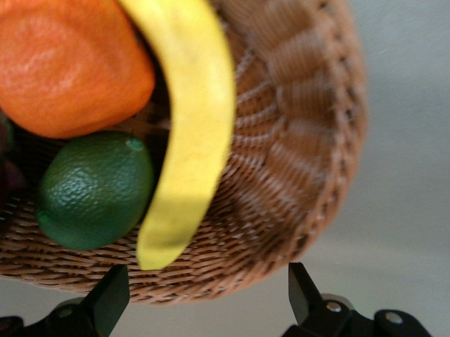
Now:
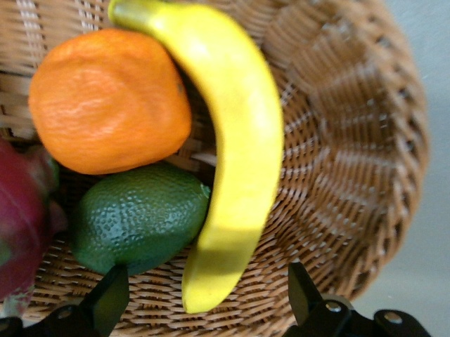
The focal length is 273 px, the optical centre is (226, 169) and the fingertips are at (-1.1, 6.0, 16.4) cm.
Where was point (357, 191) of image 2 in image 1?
[305, 159]
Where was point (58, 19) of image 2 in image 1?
out of view
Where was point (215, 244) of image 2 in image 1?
[165, 205]
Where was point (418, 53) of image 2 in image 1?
[376, 25]
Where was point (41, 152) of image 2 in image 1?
out of view
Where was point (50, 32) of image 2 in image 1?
out of view
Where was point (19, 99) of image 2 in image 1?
out of view
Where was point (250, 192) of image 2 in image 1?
[200, 155]
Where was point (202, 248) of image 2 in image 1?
[153, 209]
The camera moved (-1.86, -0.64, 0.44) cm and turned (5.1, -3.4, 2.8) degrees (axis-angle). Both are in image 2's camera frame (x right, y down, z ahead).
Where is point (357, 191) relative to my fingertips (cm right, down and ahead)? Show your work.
Same point in image 1: (305, 159)
Lens distortion: small
Corrected for the turn = (305, 159) rotated by (-5.1, 3.4, -2.8) degrees = (323, 179)
Parallax in x = 323 - 357 = -34 px
Pixels from centre = 323 - 226 = 97 px
Depth = (focal length * move right - pixels from centre * move ahead) / parallax = (273 * (-1.86) - 97 * 0.44) / (-34) = (-507.78 - 42.68) / (-34) = -550.46 / (-34) = 16.2 cm
Right of the camera = (x - centre x) * depth / focal length = (357 - 226) * 16.2 / 273 = 7.8 cm
Down from the camera = (y - centre y) * depth / focal length = (191 - 169) * 16.2 / 273 = 1.3 cm
Offset = (right, down, depth) - fingertips = (7.8, 1.3, 16.2) - (-1.1, 6.0, 16.4) = (8.9, -4.7, -0.2) cm
Between the fingers? no
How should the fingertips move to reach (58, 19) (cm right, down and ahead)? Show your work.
Same point in image 1: out of view, so can't triangulate
Estimated depth: about 15.0 cm
Right of the camera: about -9.4 cm
Down from the camera: about -8.4 cm
Offset = (right, down, depth) - fingertips = (-9.4, -8.4, 15.0) - (-1.1, 6.0, 16.4) = (-8.3, -14.4, -1.4) cm
Between the fingers? no
